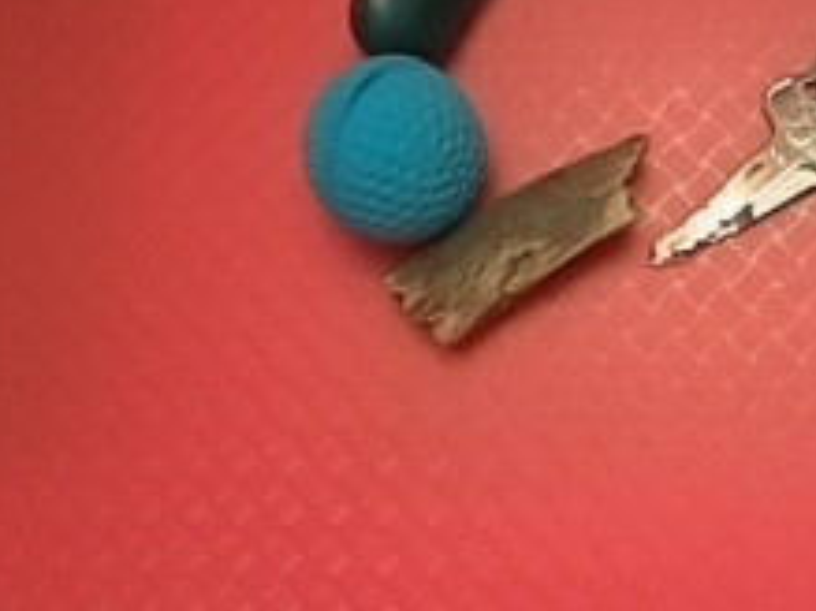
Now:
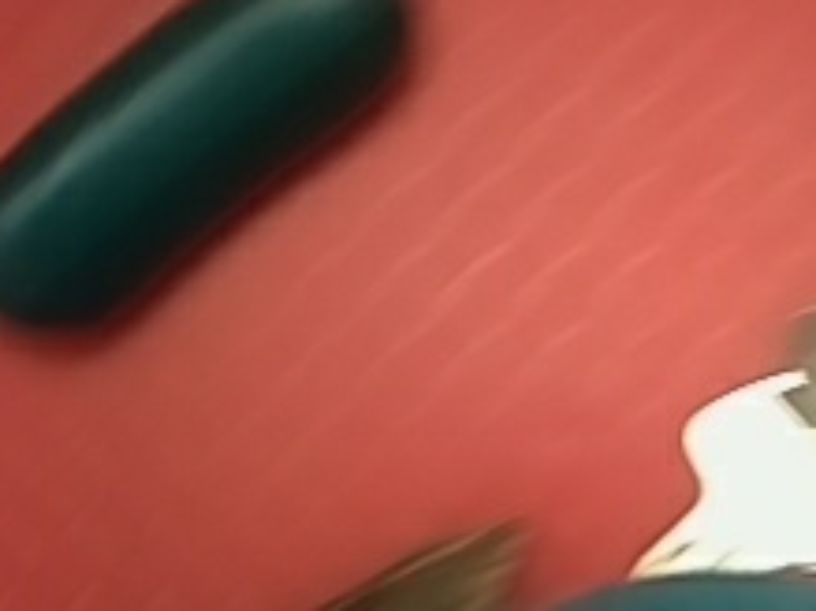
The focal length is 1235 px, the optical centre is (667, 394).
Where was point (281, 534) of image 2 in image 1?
[500, 164]
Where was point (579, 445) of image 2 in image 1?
[684, 113]
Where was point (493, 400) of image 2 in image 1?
[631, 86]
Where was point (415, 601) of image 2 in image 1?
[581, 179]
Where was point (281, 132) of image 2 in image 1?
out of view
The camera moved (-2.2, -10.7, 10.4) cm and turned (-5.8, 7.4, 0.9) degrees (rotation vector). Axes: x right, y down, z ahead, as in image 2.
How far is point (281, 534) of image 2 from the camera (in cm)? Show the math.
In image 1: (500, 164)
Lens distortion: small
With the camera's turn undone = (500, 164) rotated by (5.8, -7.4, -0.9) degrees = (322, 27)
Parallax in y = 27 − 534 = -507 px
Pixels from centre = 27 − 394 = -367 px
Depth = (focal length × move down − pixels from centre × move ahead) ÷ parallax = (1235 × (-10.7) − (-367) × 10.4) ÷ (-507) = (-13214.5 − (-3816.8)) ÷ (-507) = -9397.7 ÷ (-507) = 18.5 cm
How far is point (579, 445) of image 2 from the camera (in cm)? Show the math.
In image 1: (684, 113)
Lens distortion: small
With the camera's turn undone = (684, 113) rotated by (5.8, -7.4, -0.9) degrees = (516, -24)
Parallax in y = -24 − 445 = -469 px
Pixels from centre = -24 − 394 = -418 px
Depth = (focal length × move down − pixels from centre × move ahead) ÷ parallax = (1235 × (-10.7) − (-418) × 10.4) ÷ (-469) = (-13214.5 − (-4347.2)) ÷ (-469) = -8867.3 ÷ (-469) = 18.9 cm
